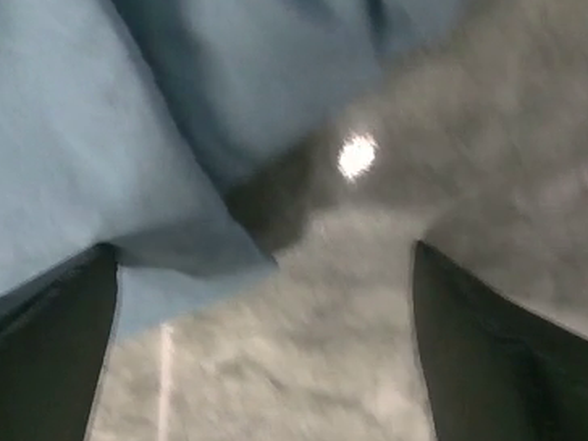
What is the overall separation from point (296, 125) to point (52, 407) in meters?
0.076

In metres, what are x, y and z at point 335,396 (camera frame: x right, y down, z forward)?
(0.011, 0.049, 0.182)

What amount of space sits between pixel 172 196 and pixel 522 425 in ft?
0.285

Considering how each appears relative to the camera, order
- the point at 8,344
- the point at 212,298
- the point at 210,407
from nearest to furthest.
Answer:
1. the point at 8,344
2. the point at 212,298
3. the point at 210,407

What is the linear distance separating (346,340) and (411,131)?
6.2 cm

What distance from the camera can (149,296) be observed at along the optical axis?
170 mm

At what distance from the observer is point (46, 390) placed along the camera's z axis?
0.354 ft

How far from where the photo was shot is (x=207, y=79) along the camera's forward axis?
14.3cm

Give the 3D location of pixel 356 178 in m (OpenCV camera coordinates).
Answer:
(0.014, -0.010, 0.147)

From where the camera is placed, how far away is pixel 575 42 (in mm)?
117

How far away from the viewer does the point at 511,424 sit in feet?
0.280

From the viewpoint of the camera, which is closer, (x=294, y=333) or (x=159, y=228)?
(x=159, y=228)

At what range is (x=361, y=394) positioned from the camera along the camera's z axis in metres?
0.178

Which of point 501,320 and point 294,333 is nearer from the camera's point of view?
point 501,320

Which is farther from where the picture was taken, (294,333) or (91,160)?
(294,333)

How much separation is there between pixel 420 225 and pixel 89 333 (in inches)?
2.99

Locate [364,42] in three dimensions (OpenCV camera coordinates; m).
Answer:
(0.015, -0.037, 0.130)

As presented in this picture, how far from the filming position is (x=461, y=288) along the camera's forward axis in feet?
0.370

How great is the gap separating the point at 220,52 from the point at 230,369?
3.81 inches

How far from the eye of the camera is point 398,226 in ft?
0.490

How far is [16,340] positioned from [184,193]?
5.2 centimetres

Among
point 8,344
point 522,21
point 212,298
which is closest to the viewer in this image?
point 8,344

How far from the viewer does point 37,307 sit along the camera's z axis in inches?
4.08
